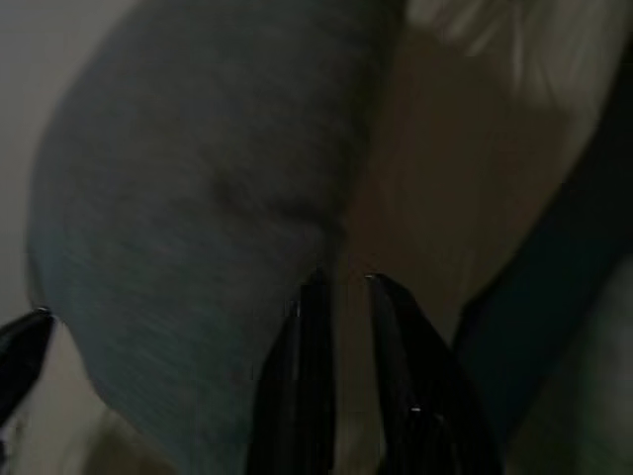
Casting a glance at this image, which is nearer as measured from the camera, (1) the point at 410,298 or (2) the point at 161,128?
(1) the point at 410,298

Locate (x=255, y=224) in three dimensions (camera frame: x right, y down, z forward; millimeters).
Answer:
(-20, -2, 131)

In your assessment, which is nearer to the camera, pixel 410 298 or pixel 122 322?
pixel 410 298

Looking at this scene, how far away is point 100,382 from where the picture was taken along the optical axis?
0.501ft

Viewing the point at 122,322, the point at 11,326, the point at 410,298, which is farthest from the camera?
the point at 11,326

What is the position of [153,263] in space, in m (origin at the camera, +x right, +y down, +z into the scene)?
(-0.055, 0.011, 0.136)

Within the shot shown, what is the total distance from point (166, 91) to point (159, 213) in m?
0.051

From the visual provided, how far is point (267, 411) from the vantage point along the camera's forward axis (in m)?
0.071

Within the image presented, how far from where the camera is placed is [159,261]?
135mm

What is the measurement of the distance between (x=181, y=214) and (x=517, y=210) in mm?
317

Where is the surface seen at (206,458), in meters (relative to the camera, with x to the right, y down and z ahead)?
(-0.034, 0.069, 0.121)

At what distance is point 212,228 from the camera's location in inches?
5.19

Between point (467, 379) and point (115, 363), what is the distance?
0.407ft

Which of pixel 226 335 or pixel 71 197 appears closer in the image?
pixel 226 335

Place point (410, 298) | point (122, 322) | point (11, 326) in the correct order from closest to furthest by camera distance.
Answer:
point (410, 298) → point (122, 322) → point (11, 326)

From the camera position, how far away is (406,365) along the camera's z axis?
2.95 inches

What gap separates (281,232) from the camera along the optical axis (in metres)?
0.132

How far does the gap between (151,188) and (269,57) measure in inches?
2.53

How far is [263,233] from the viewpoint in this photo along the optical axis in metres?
0.131

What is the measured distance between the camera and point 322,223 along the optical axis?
0.141 m

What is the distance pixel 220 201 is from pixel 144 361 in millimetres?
60

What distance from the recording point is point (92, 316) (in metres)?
0.152

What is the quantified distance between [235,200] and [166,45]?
0.264 feet
